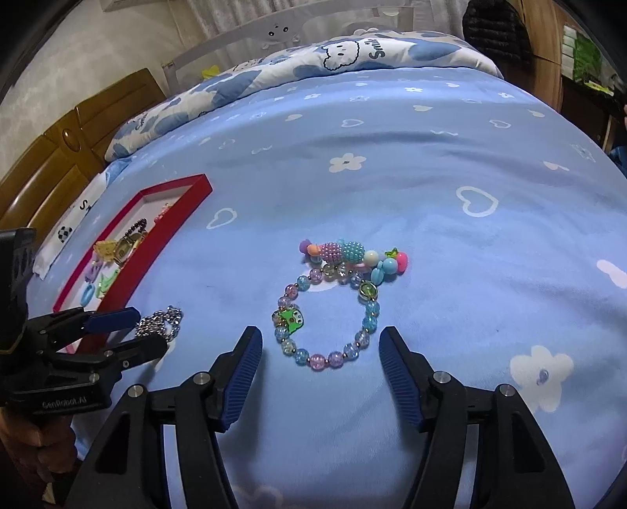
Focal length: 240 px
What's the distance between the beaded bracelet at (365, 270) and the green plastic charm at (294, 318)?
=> Approx. 2.0 inches.
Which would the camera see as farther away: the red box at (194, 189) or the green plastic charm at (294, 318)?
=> The red box.
